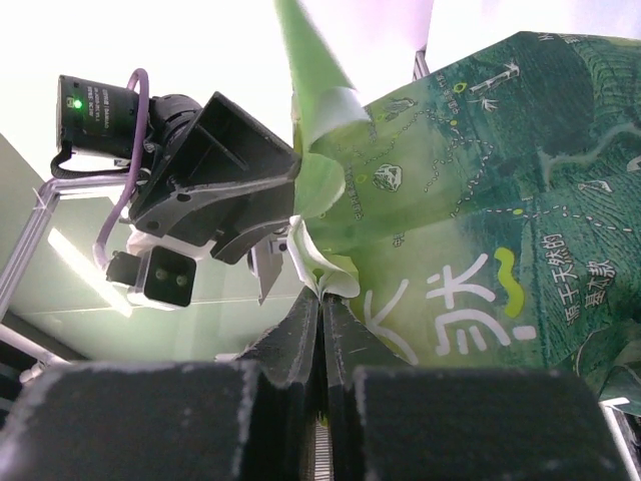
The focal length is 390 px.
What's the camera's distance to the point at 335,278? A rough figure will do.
Around 13 cm.
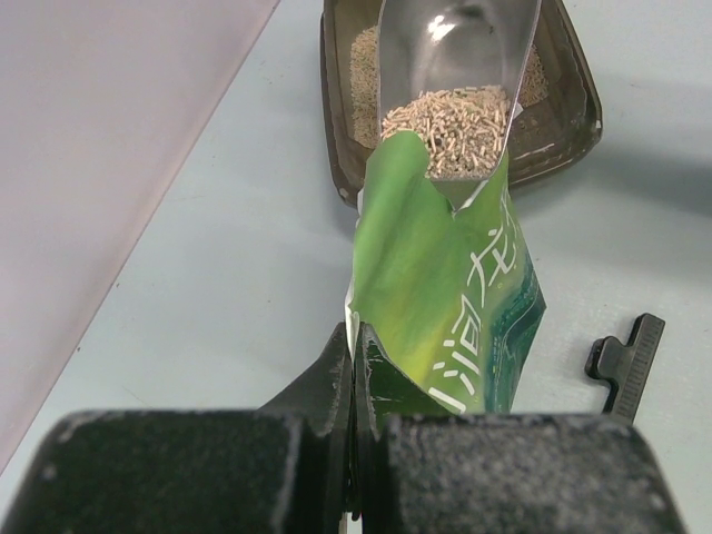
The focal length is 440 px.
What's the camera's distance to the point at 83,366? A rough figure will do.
Around 54 cm.
